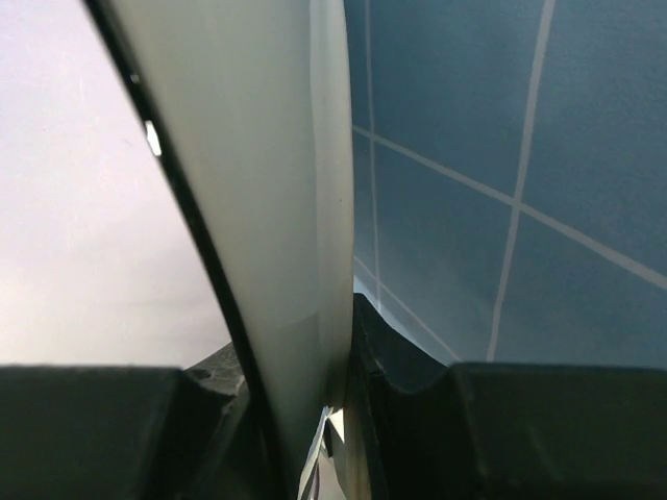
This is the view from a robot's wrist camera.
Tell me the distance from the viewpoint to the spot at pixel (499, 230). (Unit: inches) Roughly 5.2 in.
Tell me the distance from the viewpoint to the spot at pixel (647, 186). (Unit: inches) Roughly 3.4 in.
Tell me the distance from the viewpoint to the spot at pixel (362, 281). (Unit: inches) Roughly 10.0 in.
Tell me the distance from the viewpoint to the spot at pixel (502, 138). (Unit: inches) Roughly 4.7 in.
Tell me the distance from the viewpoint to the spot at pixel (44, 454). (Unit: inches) Roughly 1.2 in.
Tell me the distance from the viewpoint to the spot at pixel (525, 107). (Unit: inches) Roughly 4.3 in.
